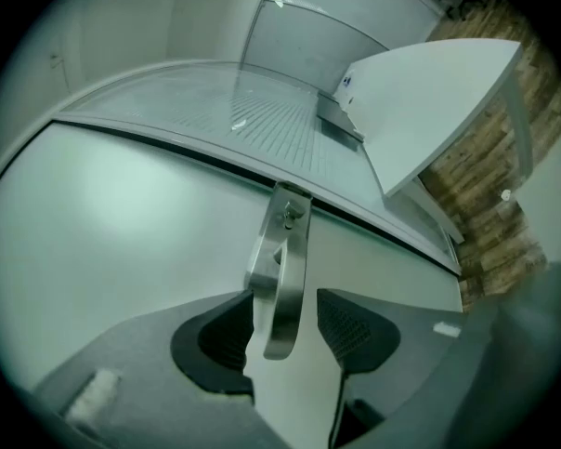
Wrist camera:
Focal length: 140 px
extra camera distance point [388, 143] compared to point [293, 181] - 9 cm.
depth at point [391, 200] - 39 cm.
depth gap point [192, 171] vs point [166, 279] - 8 cm.
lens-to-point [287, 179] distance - 24 cm.
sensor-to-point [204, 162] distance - 22 cm.
